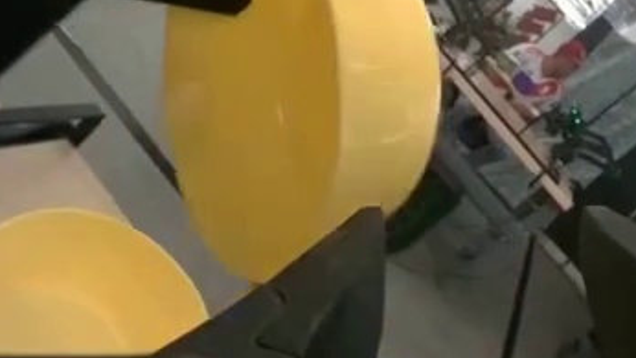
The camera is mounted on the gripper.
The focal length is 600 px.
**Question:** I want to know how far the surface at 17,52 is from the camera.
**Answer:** 12.2 cm

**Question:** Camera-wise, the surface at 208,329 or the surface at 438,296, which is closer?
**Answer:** the surface at 208,329

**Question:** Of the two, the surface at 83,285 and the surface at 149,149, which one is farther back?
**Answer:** the surface at 149,149

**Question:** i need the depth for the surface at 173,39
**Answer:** 23.6 cm

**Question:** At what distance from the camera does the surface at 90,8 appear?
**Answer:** 274.9 cm

